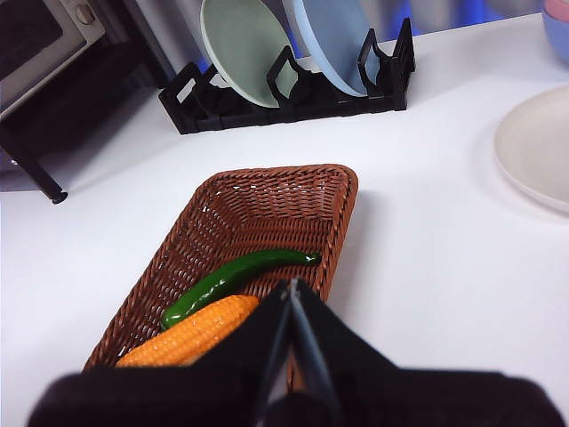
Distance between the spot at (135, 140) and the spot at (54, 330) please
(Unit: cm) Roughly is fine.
approx 40 centimeters
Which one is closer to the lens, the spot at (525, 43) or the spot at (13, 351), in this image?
The spot at (13, 351) is in front.
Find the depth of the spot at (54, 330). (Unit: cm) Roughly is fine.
The depth is 47 centimeters.
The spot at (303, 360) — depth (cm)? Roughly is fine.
Maybe 10 centimeters.
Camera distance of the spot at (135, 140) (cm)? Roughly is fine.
76 centimeters, roughly.
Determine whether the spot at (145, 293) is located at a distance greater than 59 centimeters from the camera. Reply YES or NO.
NO
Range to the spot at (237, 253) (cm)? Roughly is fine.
45 centimeters from the camera.
